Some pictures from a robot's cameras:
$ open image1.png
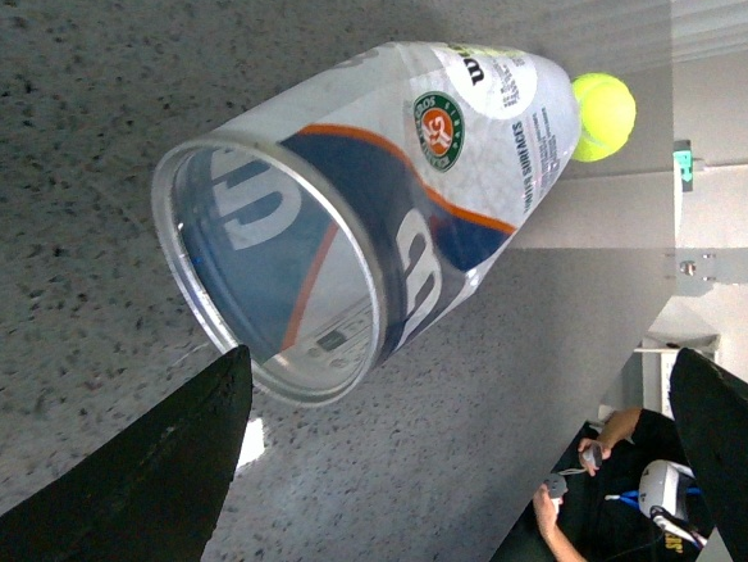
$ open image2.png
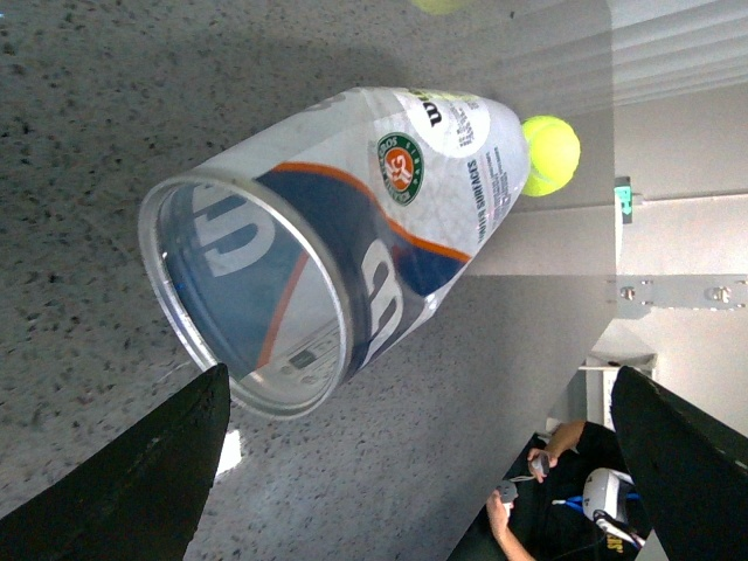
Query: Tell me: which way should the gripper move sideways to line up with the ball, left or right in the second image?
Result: right
